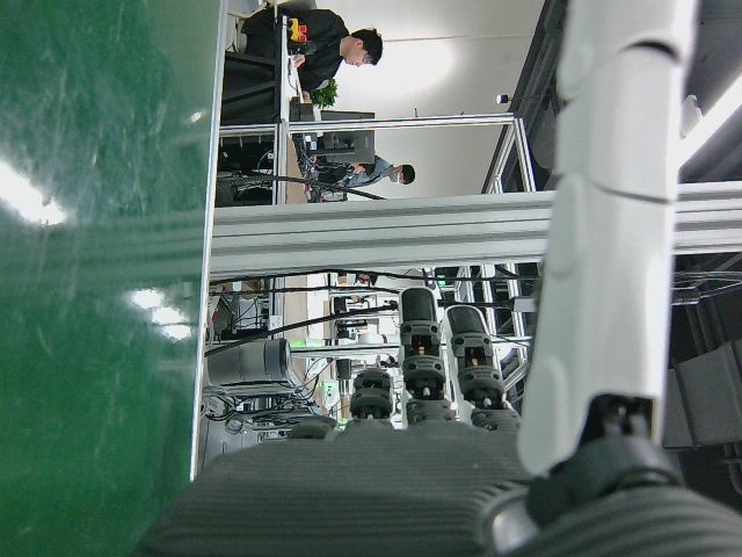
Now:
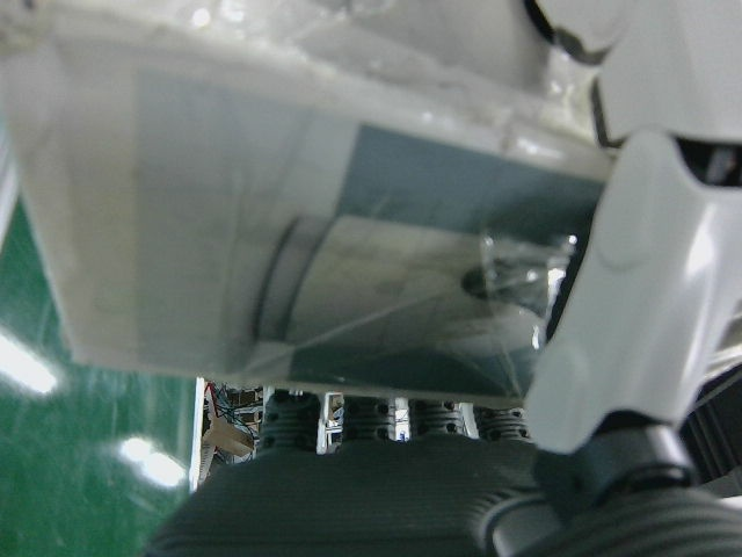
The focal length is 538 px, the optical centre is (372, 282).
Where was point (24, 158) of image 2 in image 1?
out of view
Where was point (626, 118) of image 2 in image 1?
moved
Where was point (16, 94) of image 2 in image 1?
out of view
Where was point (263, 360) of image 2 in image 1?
out of view
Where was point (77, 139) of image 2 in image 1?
out of view
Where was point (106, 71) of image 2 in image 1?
out of view
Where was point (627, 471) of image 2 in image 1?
on the gripper
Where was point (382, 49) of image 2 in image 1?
out of view
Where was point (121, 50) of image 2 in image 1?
out of view
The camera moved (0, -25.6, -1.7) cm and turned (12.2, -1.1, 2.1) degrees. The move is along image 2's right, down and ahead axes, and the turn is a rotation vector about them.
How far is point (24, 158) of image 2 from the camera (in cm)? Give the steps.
Match in image 1: out of view, so can't triangulate
Depth by eye ≈ 8.3 cm
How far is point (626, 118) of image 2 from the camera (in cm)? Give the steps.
Match in image 1: it moved, so can't triangulate
Depth by eye ≈ 7.5 cm
